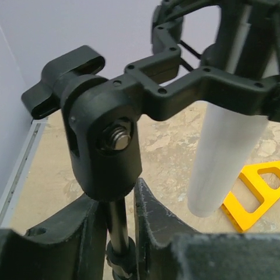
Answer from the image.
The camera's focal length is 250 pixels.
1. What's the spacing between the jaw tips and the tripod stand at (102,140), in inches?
I estimate 2.9 in.
